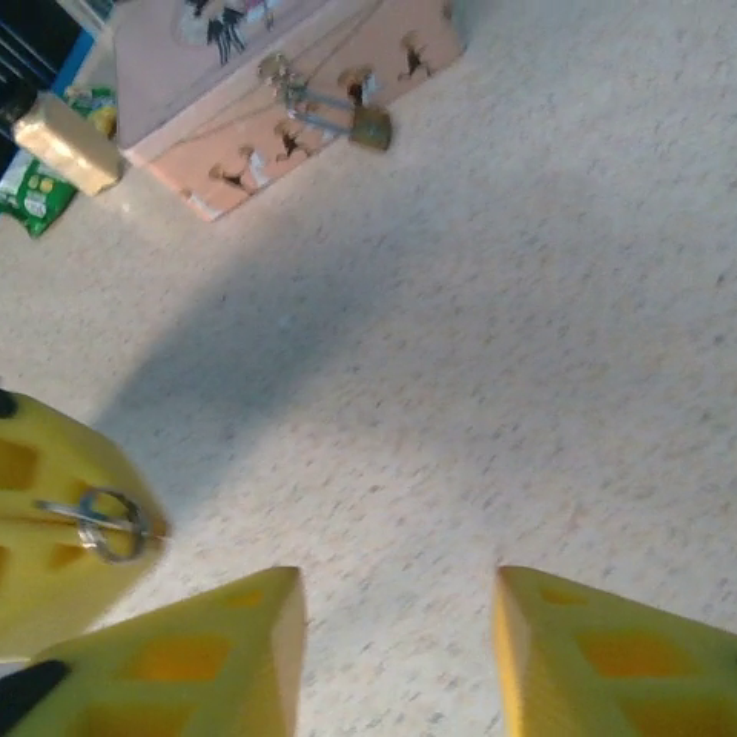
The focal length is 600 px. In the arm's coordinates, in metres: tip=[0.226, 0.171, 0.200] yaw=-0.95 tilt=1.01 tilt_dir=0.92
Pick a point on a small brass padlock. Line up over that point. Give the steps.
Small brass padlock: at (372, 129)
Spot straight below the gripper: (596, 650)
Error right in the image ≈ -0.091 m
Error up in the image ≈ 0.325 m
Image right, in the arm's axes = (cos(yaw), sin(yaw)) = (cos(-0.95), sin(-0.95)) = (0.582, -0.813)
Image up, in the arm's axes = (-sin(yaw), cos(yaw)) = (0.813, 0.582)
Move = error right × image right + error up × image up = -0.091 × (0.582, -0.813) + 0.325 × (0.813, 0.582) = (0.211, 0.263) m
Target = tip + move = (0.226, 0.171) + (0.211, 0.263) = (0.437, 0.434) m
Distance to move = √(0.211² + 0.263²) = 0.337 m
Lined up before the move (within 0.02 m)? 0.337 ≥ 0.02, so no
